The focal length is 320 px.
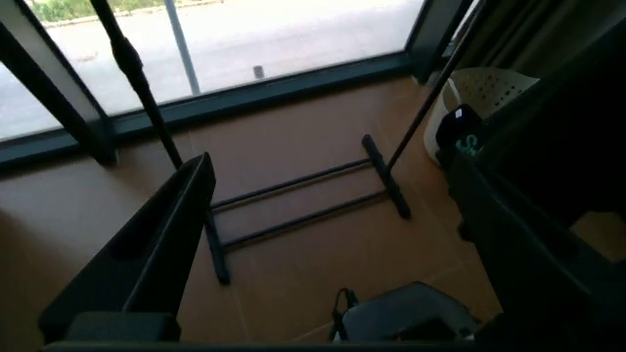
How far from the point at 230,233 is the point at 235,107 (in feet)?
1.956

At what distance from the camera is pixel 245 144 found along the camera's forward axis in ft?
4.692

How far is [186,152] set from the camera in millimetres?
1383

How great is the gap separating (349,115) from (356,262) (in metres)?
0.716

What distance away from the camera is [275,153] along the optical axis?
1418mm

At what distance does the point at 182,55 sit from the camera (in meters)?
1.335

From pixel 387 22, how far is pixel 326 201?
93.8 centimetres

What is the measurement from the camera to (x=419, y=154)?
4.845 ft

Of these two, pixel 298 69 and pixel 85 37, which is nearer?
pixel 85 37

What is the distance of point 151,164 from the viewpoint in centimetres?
137.5

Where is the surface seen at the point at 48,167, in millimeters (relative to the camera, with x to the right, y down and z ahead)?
(-1118, -36, 1351)

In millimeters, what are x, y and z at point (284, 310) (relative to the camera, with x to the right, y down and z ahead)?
(-90, 464, 1100)

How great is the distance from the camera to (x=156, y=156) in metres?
1.397

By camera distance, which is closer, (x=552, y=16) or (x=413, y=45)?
(x=552, y=16)

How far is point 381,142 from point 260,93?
618 mm

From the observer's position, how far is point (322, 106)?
1.580m

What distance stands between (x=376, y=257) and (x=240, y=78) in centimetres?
102.5

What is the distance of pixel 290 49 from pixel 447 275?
46.63 inches

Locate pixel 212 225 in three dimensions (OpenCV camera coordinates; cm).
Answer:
(-37.0, 18.7, 120.9)

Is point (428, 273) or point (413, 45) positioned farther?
point (413, 45)

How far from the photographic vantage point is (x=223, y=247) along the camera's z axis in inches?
46.42
